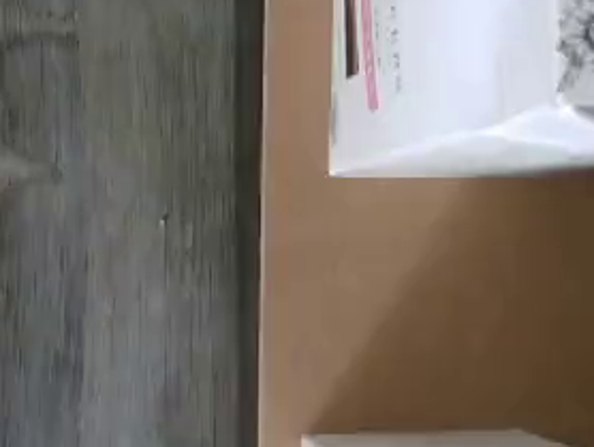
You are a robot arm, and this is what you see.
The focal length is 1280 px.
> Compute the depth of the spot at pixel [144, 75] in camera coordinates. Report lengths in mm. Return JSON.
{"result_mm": 444}
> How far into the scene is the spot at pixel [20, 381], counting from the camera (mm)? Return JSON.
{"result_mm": 440}
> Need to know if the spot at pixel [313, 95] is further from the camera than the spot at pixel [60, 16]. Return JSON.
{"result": false}
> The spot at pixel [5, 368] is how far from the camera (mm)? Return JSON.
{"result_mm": 439}
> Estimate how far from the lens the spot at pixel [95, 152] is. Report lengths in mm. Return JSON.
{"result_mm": 443}
